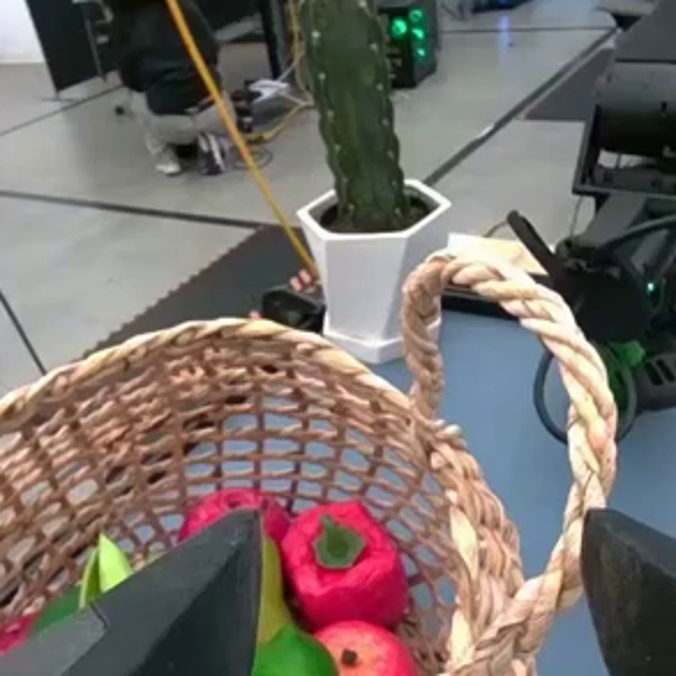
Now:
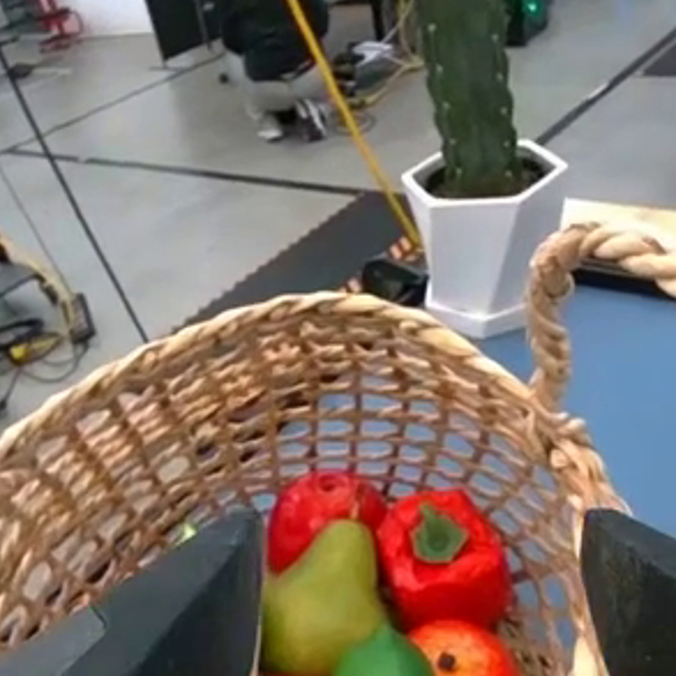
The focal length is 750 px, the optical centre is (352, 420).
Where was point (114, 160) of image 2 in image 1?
[5, 190]
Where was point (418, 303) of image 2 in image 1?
[316, 330]
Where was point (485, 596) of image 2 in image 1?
[383, 598]
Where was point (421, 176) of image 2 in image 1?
[316, 212]
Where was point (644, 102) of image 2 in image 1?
[526, 144]
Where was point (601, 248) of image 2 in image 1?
[456, 276]
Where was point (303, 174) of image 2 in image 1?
[202, 207]
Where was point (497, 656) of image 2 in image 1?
[395, 650]
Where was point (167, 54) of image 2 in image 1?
[60, 84]
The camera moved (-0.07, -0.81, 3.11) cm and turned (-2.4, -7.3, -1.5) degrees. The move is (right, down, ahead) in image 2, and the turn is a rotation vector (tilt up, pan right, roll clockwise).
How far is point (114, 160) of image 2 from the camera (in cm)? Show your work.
Match in image 1: (5, 190)
Lens distortion: small
Corrected for the turn = (5, 190) rotated by (2.4, 7.3, 1.5) degrees = (117, 160)
Disparity in x = 117 - 114 = 3 px, too small to triangulate
Depth by eye ≈ 423.0 cm
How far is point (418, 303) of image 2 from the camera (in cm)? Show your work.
Match in image 1: (316, 330)
Lens distortion: small
Corrected for the turn = (316, 330) rotated by (2.4, 7.3, 1.5) degrees = (415, 298)
Disparity in y = 298 - 303 = -5 px, too small to triangulate
Depth by eye ≈ 75.6 cm
